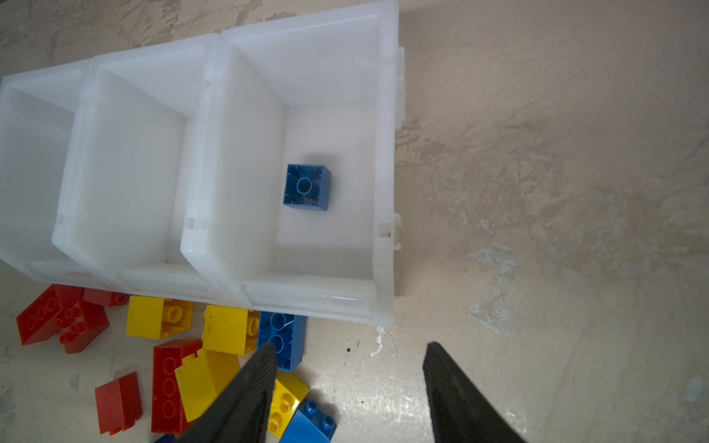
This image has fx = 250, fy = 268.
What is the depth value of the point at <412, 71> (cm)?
I'd say 21.7 centimeters.
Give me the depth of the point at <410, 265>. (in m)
Roughly 0.198 meters from the viewpoint.
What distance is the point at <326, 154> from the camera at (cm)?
The camera is 22.4 centimeters from the point at <326, 154>.
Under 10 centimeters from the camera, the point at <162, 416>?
no
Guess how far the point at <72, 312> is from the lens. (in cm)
Roughly 25.2 centimeters from the viewpoint.
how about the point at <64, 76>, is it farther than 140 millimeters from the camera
yes
